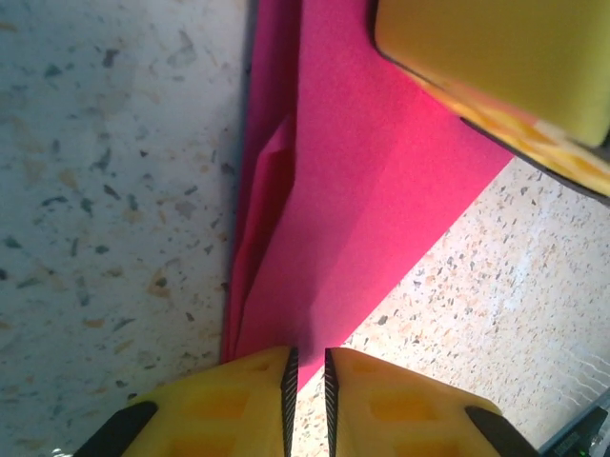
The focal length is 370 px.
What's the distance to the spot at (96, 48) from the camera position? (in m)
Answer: About 0.049 m.
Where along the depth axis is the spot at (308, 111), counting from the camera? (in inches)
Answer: 2.6 in, roughly.
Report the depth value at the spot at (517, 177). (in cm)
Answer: Roughly 12.5 cm from the viewpoint.
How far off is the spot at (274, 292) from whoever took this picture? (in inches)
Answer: Around 3.2 in.
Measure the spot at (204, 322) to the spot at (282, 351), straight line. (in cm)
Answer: My estimate is 2.0 cm.
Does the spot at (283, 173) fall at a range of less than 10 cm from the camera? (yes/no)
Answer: Yes.
